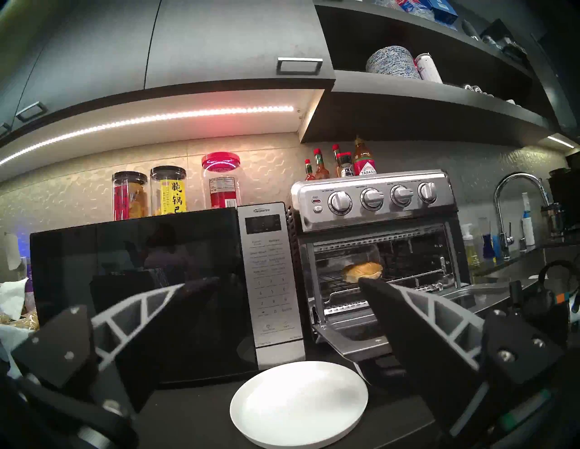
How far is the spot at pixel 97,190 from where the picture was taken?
70.8 cm or so.
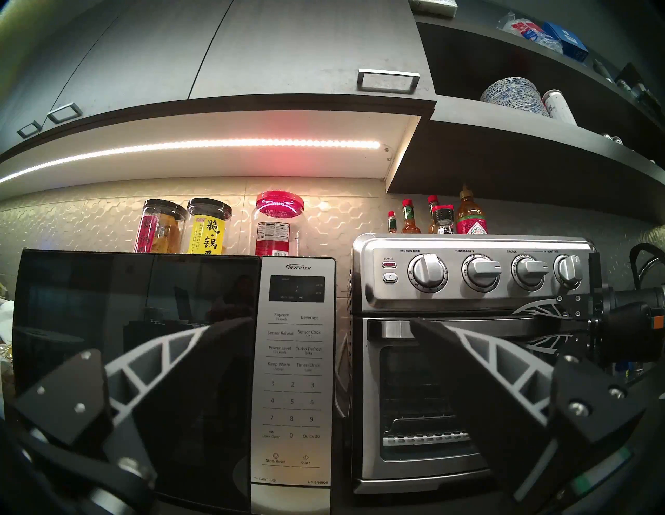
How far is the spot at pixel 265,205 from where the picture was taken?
60.6 cm or so.
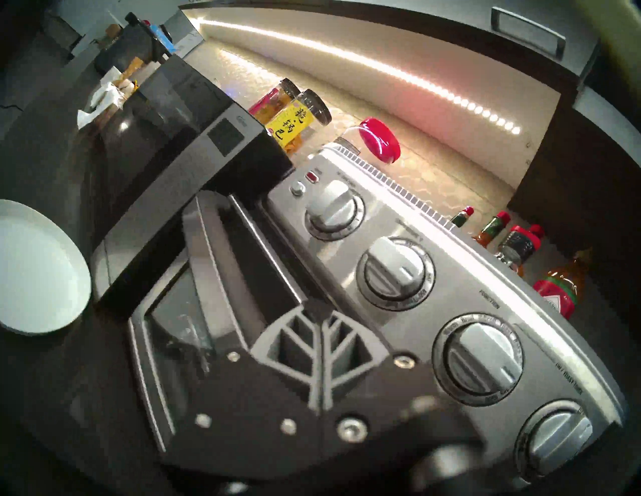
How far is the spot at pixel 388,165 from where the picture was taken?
62.2 cm or so.
